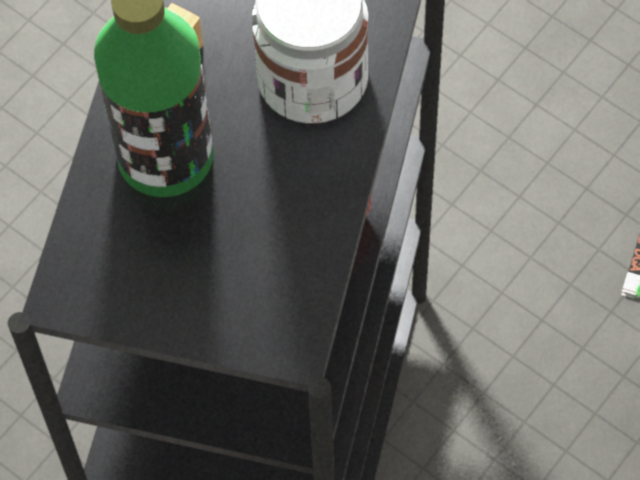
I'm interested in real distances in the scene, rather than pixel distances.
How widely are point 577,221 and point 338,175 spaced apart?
0.723 m

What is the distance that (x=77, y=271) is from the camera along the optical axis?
1333mm

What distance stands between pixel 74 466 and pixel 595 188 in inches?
28.31

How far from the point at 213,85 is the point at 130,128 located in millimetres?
126

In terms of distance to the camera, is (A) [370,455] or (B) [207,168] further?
(A) [370,455]

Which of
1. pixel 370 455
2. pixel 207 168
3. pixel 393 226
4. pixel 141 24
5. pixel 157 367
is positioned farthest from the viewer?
pixel 370 455

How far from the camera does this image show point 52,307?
4.340ft

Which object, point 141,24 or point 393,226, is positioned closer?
point 141,24

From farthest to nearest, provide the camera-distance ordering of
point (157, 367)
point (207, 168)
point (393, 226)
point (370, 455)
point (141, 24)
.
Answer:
point (370, 455) > point (393, 226) > point (157, 367) > point (207, 168) > point (141, 24)

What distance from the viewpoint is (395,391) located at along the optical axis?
1.961 meters

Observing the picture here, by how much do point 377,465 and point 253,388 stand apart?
0.488 meters

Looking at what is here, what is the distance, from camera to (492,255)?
2028mm

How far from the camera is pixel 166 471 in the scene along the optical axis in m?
1.600

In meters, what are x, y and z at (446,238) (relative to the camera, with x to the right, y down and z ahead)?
(0.123, -0.001, 2.037)

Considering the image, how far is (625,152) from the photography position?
81.65 inches

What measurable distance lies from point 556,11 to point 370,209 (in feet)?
2.271

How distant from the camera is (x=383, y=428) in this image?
194.0 cm

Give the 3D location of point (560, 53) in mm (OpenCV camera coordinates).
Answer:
(245, -190, 2125)

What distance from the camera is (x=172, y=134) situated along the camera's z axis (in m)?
1.285

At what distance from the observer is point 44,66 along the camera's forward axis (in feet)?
6.990

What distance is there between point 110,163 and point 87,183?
0.067 ft

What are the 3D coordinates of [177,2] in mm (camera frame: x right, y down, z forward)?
(-97, -161, 1420)

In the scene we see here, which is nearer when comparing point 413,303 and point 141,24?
point 141,24
